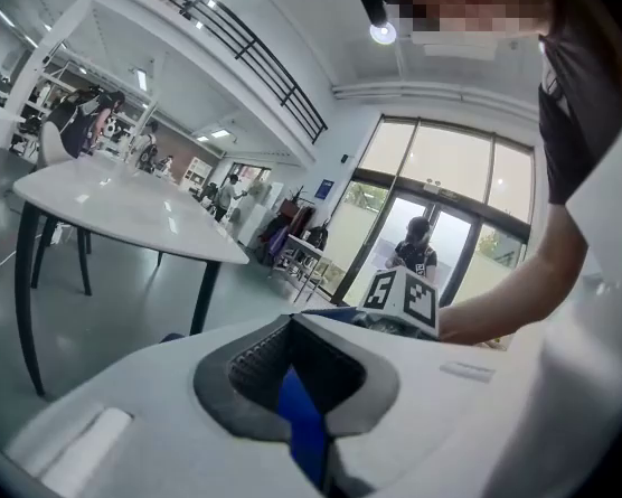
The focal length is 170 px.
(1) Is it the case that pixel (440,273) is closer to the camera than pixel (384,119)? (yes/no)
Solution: yes
